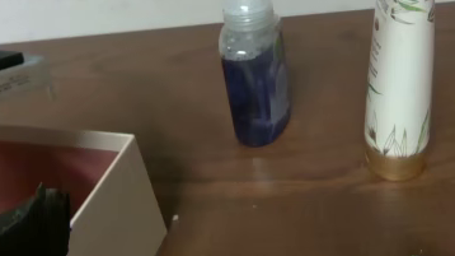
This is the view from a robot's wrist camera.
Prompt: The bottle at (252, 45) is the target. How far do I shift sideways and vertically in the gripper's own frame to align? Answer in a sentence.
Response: In the tool frame, pointing the fingers straight at the bottle at (252, 45) calls for a shift of 1.5 cm to the left and 4.3 cm down.

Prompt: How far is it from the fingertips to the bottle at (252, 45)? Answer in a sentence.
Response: The Euclidean distance from the gripper fingertips to the bottle at (252, 45) is 23.9 cm.

